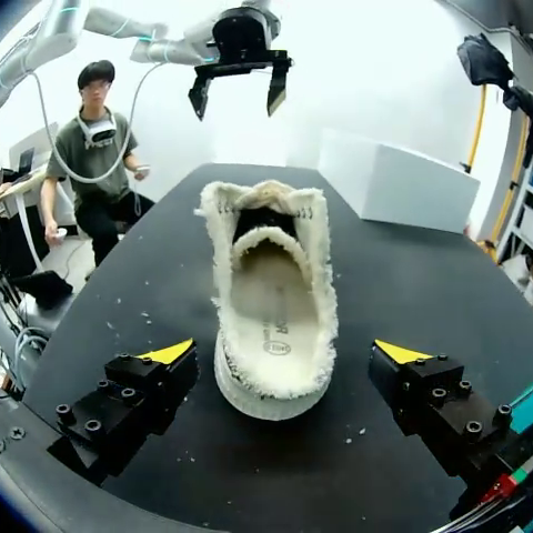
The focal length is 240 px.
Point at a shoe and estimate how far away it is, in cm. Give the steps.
Position in the image: (269, 230)
Endpoints: (216, 304), (334, 292)
Apparent size = √((334 - 216)² + (304 - 292)²) = 119 px
True size ≈ 7.1 cm
Distance = focal length × true size / apparent size = 240 × 7.1 / 119 = 14.3 cm
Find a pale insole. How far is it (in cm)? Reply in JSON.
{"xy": [271, 299], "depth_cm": 17.2}
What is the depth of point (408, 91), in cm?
118.7
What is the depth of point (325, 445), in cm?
10.8
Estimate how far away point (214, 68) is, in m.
0.23
